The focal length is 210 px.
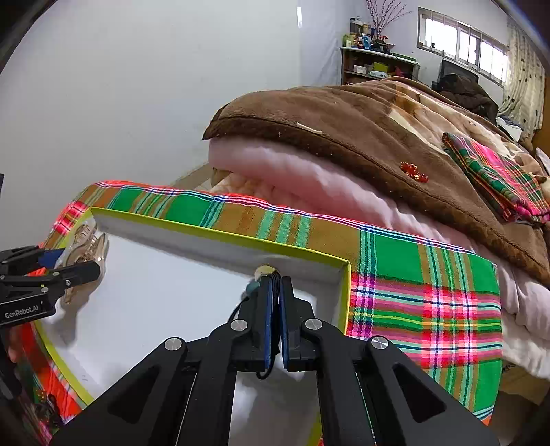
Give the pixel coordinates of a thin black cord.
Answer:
(265,372)

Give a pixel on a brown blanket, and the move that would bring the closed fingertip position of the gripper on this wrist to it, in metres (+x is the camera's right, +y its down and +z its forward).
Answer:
[344, 137], offset (0.103, -0.172, 0.149)

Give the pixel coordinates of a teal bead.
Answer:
(253,286)

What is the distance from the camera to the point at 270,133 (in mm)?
288

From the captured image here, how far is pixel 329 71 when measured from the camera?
4.700ft

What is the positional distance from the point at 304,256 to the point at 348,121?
28.8cm

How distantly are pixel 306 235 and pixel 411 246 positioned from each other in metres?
0.095

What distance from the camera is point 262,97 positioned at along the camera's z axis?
0.347 meters

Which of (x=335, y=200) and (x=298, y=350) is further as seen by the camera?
(x=335, y=200)

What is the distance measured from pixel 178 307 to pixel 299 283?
89mm

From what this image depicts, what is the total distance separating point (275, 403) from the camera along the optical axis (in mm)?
93

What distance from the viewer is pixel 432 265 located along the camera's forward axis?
14.1 centimetres

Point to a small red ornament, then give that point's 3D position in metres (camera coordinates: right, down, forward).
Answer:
[414,172], at (0.226, -0.093, 0.274)

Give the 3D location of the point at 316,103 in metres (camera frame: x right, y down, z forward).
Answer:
(0.077, -0.228, 0.325)

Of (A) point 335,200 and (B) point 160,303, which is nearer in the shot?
(B) point 160,303

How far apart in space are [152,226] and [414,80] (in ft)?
6.990

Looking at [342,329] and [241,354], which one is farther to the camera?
[342,329]

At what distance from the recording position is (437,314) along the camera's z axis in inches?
4.50

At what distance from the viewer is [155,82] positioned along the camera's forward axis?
0.617 m

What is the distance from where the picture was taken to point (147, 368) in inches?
1.80

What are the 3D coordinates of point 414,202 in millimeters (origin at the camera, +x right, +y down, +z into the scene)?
(185, -36, 232)
